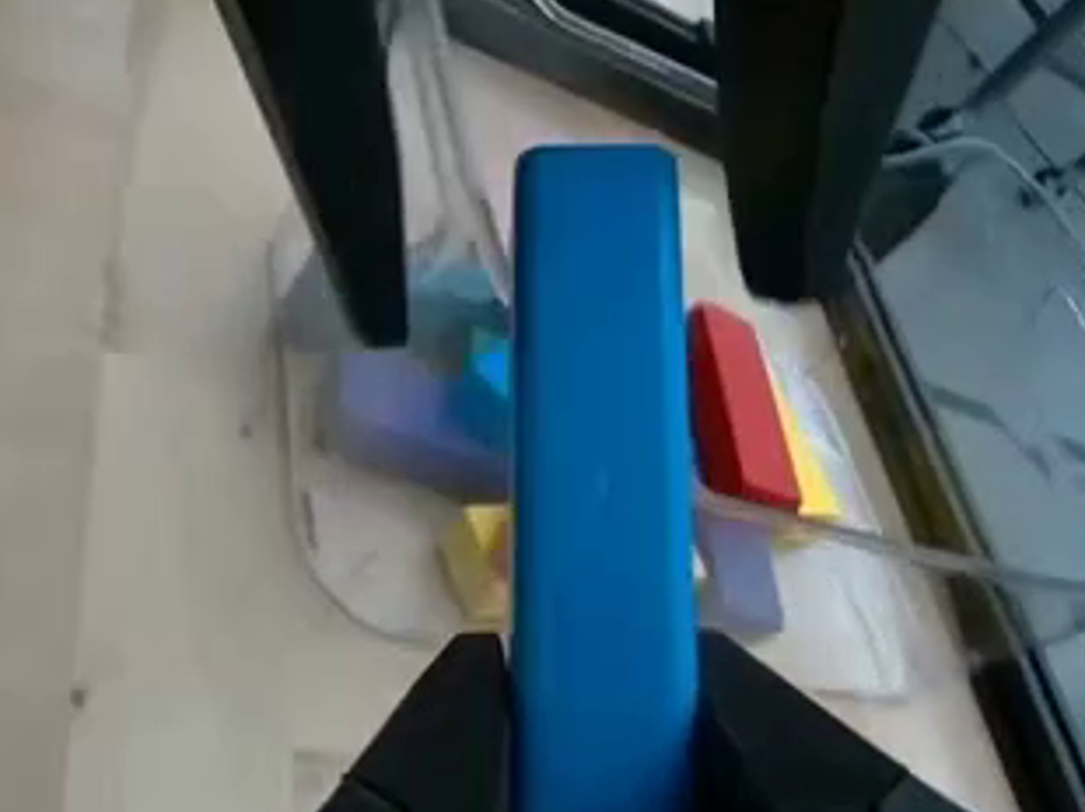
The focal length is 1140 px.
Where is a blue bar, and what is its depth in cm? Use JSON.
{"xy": [607, 456], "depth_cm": 9.3}
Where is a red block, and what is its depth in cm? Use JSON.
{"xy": [747, 467], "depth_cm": 32.5}
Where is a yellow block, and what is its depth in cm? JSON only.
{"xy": [474, 547], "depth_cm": 28.2}
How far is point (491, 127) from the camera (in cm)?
42.9
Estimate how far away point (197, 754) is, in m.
0.229
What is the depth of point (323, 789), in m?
0.240
